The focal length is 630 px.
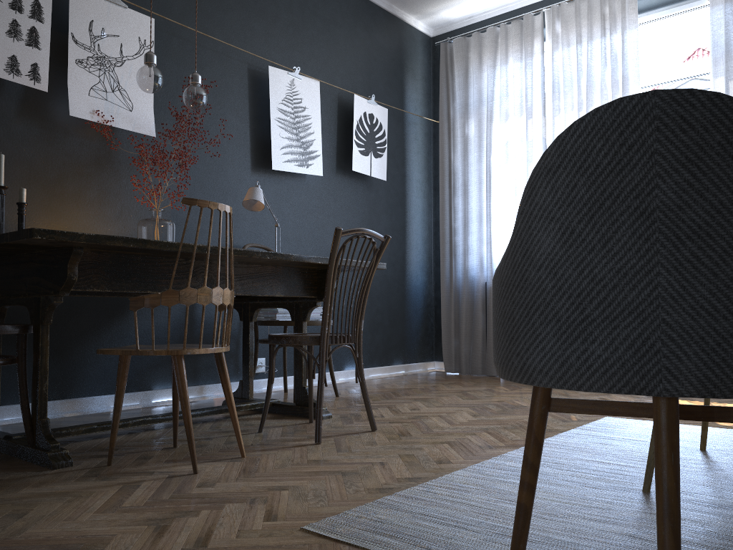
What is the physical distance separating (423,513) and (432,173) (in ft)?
14.3

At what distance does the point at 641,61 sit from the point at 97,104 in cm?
379

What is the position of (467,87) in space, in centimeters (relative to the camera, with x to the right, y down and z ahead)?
(83, -163, 522)

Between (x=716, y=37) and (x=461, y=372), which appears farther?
(x=461, y=372)

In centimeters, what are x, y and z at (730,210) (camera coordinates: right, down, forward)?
(53, -11, 93)

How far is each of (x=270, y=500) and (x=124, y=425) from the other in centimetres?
113

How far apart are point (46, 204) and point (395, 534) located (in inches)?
96.8

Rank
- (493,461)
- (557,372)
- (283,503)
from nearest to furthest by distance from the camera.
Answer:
(557,372), (283,503), (493,461)

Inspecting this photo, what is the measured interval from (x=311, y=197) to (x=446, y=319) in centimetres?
159

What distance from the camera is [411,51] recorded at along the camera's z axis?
5.41 meters

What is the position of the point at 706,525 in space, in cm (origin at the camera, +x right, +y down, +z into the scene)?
(77, 54, 143)

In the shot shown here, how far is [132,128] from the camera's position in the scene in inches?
128

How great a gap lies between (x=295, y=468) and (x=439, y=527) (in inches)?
27.2

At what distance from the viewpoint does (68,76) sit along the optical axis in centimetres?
302

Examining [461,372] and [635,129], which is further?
[461,372]

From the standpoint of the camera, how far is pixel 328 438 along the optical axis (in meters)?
2.47

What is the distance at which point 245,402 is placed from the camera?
10.0 ft

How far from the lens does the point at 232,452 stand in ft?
7.31

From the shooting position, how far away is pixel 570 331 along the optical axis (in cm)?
105

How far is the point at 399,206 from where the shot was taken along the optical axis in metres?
5.20

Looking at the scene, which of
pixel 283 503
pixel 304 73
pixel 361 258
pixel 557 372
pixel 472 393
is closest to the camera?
pixel 557 372

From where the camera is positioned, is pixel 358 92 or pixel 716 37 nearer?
pixel 716 37

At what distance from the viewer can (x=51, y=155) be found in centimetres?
304
